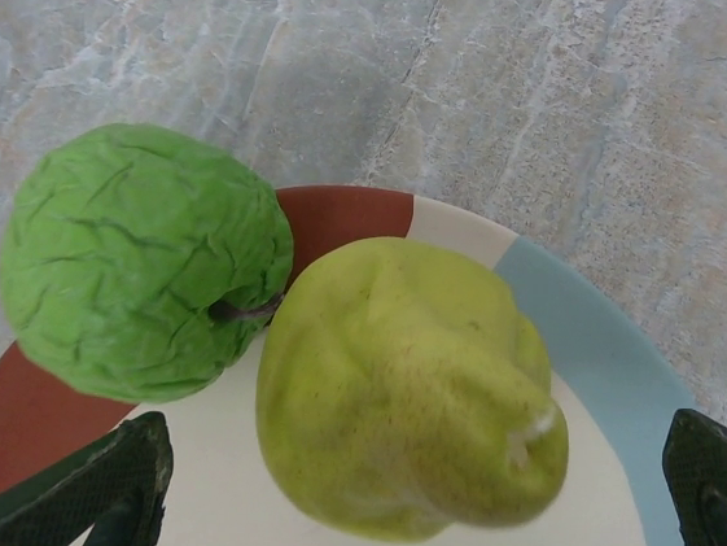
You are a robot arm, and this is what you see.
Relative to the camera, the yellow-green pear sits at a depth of 7.7 cm.
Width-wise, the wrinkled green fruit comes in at 6.6 cm.
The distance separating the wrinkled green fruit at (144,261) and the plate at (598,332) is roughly 12.5 cm.
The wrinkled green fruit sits 10.5 cm from the camera.
